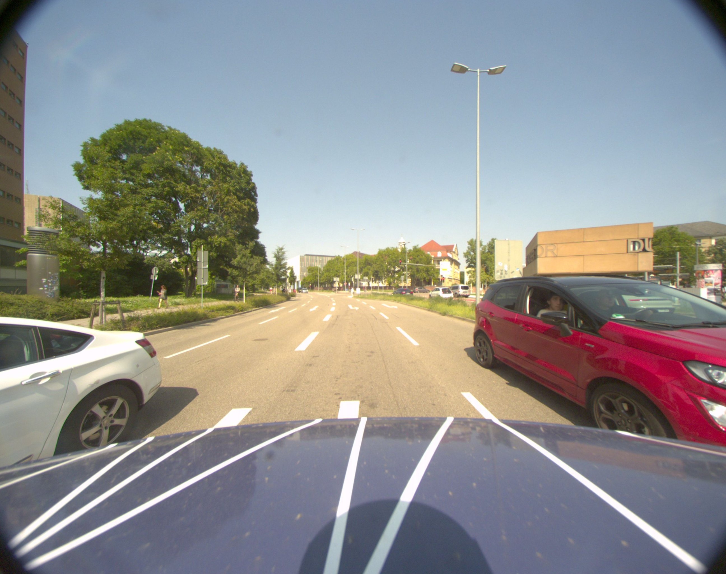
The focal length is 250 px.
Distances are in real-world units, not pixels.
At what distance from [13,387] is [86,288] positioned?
36.5 m

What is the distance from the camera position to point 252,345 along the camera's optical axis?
789cm

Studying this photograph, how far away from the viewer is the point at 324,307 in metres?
21.8

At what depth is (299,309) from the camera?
20470 mm

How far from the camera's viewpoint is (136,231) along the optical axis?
29.6ft

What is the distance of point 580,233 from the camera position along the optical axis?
88.0 ft

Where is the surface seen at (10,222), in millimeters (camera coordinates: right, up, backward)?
(-49830, 9431, -35908)

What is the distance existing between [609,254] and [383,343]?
30750mm

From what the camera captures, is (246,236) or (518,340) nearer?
(518,340)

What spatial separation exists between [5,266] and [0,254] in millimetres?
968

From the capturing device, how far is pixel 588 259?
2654 cm

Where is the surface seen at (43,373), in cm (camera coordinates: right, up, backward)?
(-271, -70, -215)

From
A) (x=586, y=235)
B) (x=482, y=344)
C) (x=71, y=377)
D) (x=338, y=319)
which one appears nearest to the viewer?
(x=71, y=377)

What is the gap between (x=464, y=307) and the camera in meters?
14.8

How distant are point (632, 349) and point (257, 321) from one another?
45.9 feet

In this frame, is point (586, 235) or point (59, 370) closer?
point (59, 370)

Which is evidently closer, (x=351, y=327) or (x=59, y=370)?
(x=59, y=370)

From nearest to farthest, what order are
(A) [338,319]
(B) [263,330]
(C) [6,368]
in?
(C) [6,368] < (B) [263,330] < (A) [338,319]

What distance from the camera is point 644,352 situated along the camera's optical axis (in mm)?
2137

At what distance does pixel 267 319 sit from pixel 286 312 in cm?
398

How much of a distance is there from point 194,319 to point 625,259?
3681 centimetres

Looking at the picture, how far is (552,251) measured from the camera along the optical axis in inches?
1101

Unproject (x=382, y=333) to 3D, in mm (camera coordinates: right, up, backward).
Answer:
(646, -1563, -9074)
